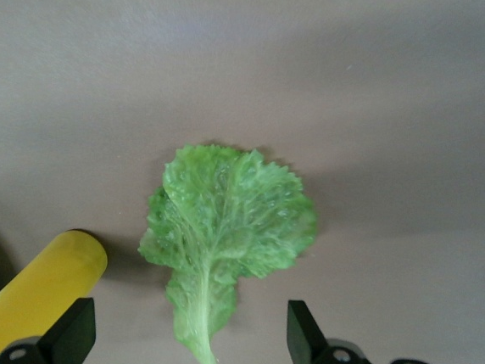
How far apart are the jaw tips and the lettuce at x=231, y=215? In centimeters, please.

7.2

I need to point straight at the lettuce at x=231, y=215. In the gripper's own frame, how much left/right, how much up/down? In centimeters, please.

right 2.2 and up 3.5

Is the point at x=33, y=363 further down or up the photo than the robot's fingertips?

down

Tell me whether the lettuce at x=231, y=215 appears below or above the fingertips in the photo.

above

